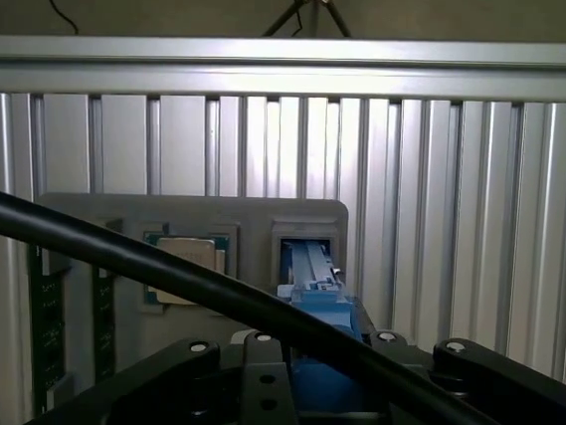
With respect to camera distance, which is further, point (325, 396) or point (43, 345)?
point (43, 345)

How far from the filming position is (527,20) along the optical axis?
3.464 ft

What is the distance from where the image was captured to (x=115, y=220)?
254mm

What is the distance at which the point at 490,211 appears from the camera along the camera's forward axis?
0.26 m

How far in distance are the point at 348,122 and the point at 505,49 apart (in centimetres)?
11.3

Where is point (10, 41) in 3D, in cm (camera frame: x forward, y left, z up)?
(25.6, 18.0, 11.3)

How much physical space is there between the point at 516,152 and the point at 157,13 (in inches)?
42.43

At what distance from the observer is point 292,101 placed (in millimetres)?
258

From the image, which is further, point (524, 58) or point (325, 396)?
point (524, 58)

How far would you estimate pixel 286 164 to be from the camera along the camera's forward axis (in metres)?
0.26

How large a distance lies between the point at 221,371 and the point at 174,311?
175 millimetres

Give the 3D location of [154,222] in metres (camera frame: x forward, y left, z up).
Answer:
(0.253, 0.083, -0.006)

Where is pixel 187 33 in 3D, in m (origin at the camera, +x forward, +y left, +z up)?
(1.068, 0.262, 0.493)

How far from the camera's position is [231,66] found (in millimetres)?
257

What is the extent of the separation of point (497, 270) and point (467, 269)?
2.1 cm

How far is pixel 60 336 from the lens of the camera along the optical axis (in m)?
0.26

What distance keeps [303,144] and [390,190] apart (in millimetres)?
65

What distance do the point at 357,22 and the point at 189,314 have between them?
1.03m

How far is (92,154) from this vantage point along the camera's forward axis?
26.3cm

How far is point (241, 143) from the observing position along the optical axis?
26.0 centimetres
